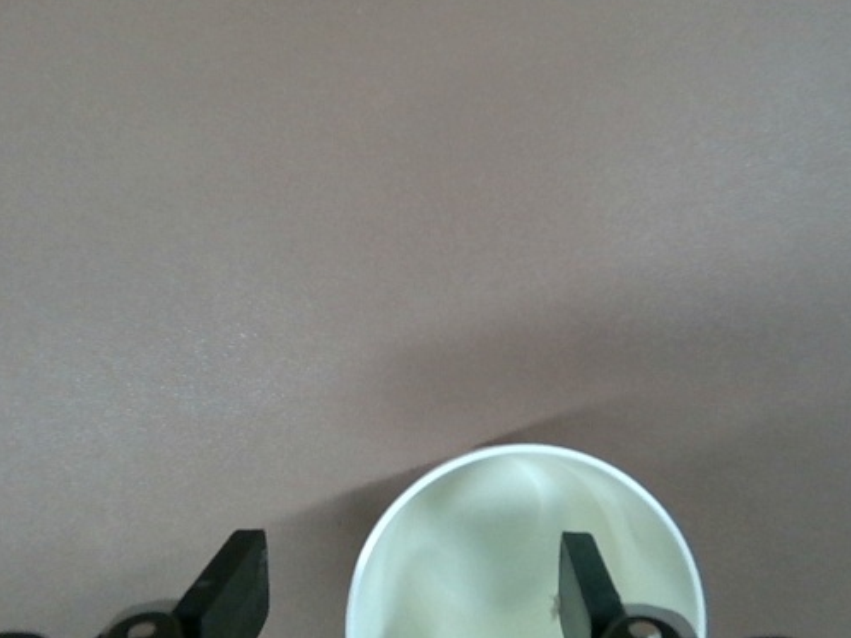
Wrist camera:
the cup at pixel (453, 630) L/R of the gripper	right
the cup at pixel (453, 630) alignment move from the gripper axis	10 mm to the right, 32 mm down
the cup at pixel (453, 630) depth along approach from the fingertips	33 mm
